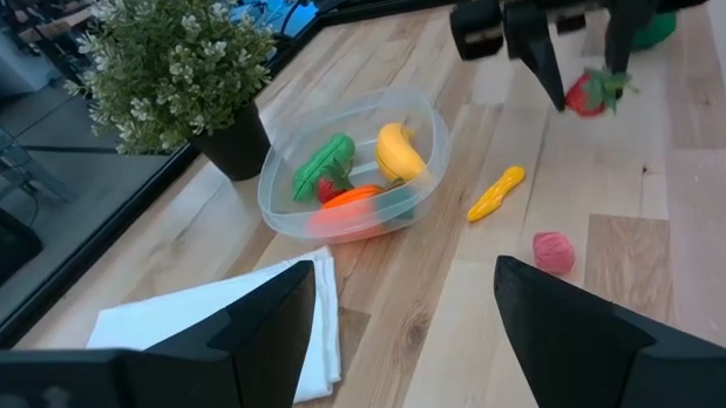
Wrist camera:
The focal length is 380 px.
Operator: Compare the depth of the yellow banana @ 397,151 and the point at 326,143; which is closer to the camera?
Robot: the yellow banana @ 397,151
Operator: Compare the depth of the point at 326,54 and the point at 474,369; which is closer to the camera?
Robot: the point at 474,369
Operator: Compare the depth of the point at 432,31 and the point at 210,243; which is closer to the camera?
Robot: the point at 210,243
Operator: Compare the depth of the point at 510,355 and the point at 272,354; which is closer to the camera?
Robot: the point at 272,354
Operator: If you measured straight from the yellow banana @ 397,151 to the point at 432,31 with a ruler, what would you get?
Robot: 0.344 m
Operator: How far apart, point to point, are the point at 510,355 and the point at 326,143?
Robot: 0.264 m
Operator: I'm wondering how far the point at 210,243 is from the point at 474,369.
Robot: 0.298 m
